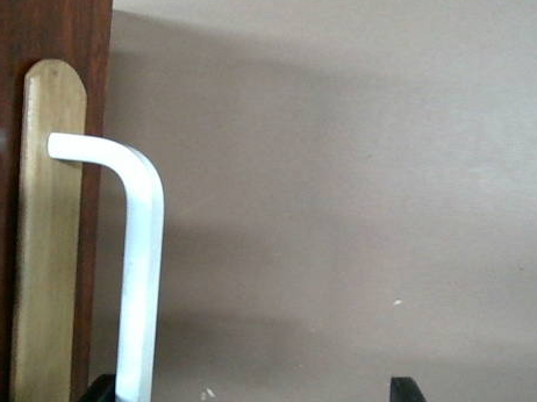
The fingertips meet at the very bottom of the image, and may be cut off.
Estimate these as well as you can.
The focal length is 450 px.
Input: Must the jaws be moved left so they line up with the white handle?
Output: yep
